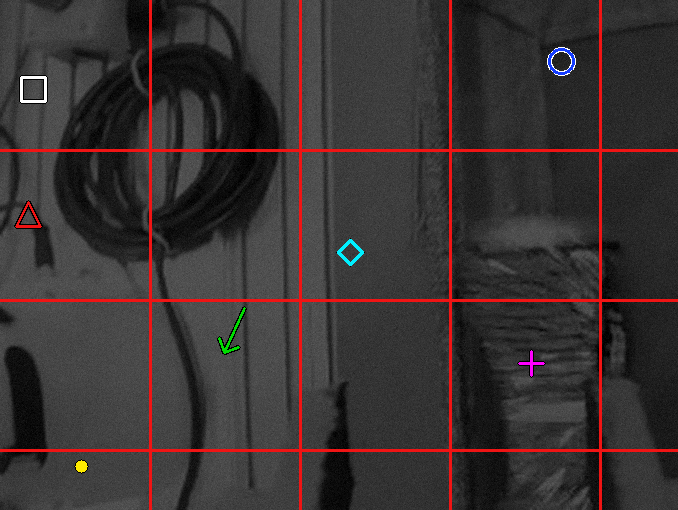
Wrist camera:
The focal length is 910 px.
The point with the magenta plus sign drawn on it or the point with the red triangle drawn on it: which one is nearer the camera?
The point with the magenta plus sign drawn on it.
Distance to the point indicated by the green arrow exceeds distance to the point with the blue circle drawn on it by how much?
20.7 cm.
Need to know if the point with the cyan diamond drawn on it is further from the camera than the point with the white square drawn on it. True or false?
False.
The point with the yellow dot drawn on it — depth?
50.7 cm.
